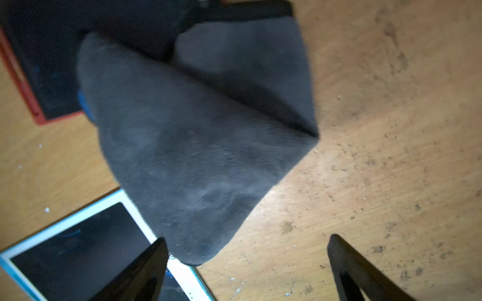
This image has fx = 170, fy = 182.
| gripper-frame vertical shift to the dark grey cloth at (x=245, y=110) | 5 cm up |
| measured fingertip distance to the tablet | 30 cm |
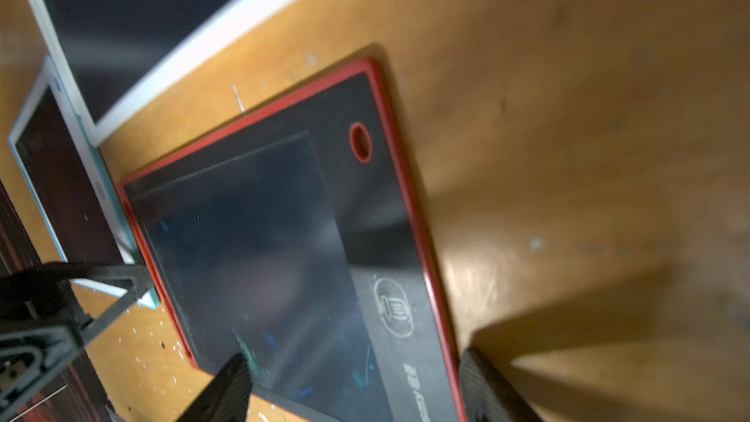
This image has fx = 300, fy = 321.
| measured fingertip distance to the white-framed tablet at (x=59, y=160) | 31 cm |
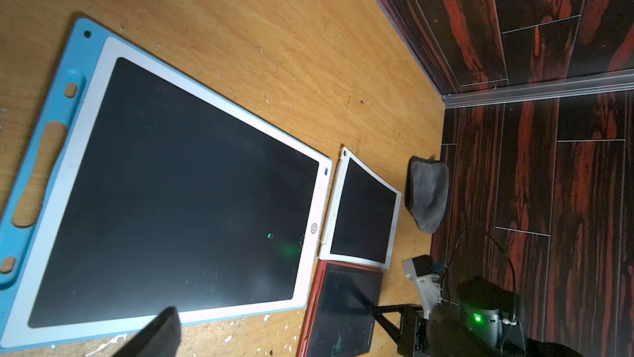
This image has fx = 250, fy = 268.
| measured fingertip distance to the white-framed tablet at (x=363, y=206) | 37 cm |
